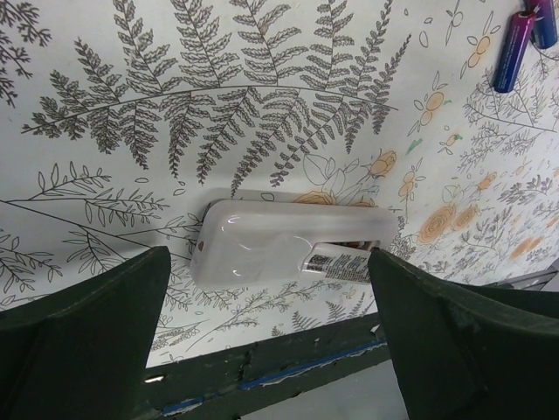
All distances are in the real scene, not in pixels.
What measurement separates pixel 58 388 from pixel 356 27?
0.511 ft

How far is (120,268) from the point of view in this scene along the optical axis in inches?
4.50

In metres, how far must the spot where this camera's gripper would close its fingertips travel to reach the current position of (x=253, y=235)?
0.012

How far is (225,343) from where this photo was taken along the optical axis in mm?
237

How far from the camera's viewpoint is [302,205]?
0.583 feet

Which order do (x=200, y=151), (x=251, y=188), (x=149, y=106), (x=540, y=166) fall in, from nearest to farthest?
(x=149, y=106) < (x=200, y=151) < (x=251, y=188) < (x=540, y=166)

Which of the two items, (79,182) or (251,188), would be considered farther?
(251,188)

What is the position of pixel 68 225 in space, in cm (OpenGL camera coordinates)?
(-7.9, -0.5, -13.1)

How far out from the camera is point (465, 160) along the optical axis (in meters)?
0.247

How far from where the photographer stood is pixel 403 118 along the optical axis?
187 millimetres

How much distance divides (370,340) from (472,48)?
1.024ft

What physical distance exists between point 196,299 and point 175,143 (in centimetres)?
9.9

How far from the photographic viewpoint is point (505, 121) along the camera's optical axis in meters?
0.241

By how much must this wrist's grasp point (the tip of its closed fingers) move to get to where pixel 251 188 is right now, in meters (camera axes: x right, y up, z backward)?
(-0.009, 0.030, -0.016)

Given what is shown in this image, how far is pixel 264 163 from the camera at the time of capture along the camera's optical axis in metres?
0.159

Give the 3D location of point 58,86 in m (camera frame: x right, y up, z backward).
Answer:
(-0.066, 0.039, -0.104)

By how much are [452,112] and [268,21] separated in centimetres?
13.7

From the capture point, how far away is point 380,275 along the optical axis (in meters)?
0.134

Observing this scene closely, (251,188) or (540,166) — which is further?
(540,166)

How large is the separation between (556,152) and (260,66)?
1.087 ft

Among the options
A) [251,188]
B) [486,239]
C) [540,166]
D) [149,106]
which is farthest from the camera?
[486,239]

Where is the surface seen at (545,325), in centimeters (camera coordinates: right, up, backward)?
(5.4, -2.2, -6.7)

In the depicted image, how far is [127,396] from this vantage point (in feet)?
0.352

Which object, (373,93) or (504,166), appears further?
(504,166)

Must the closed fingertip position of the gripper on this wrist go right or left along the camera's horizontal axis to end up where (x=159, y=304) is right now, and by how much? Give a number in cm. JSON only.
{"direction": "left", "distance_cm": 4.4}

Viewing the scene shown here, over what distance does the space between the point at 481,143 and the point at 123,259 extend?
24.5 cm

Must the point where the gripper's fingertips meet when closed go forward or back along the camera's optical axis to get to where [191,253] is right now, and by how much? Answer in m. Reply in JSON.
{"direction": "forward", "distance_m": 0.022}
